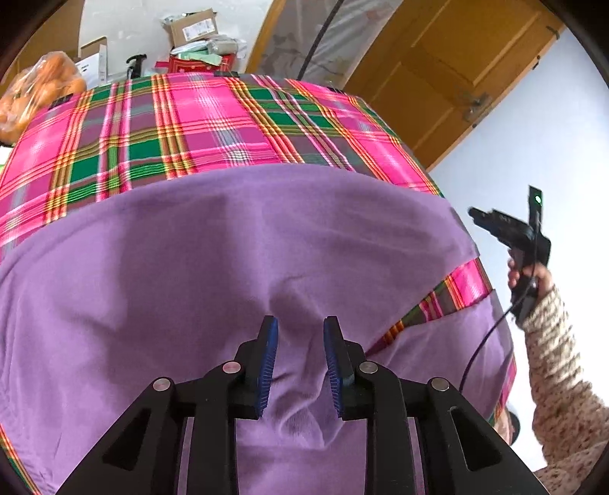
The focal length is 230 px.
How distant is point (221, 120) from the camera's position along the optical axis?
248 mm

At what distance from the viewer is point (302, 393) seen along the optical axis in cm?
13.7

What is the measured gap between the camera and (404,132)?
1.073m

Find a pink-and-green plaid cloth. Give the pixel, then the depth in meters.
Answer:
(198,126), 0.230 meters

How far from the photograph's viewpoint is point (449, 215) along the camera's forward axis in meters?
0.362

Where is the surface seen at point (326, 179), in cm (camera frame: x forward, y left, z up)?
(24.8, -2.5, 9.2)

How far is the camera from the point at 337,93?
1.462 ft

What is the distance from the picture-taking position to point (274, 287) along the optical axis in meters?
0.175

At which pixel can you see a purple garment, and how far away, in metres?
(213, 266), 0.161 metres

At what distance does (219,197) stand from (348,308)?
0.474 ft

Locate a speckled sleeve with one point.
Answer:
[560,365]

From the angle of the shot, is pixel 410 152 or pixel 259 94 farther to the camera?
pixel 410 152

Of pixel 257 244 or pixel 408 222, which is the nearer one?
pixel 257 244

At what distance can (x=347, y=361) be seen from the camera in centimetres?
8.3

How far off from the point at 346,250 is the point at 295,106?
280 millimetres

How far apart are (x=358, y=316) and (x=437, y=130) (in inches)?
45.70

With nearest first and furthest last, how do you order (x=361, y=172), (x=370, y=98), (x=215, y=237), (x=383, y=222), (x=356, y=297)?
(x=215, y=237) < (x=356, y=297) < (x=383, y=222) < (x=361, y=172) < (x=370, y=98)

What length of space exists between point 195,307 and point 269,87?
40.0 centimetres

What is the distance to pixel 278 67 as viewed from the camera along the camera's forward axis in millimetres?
1165

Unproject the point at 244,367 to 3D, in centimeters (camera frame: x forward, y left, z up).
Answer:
(7.9, 2.2, -3.9)
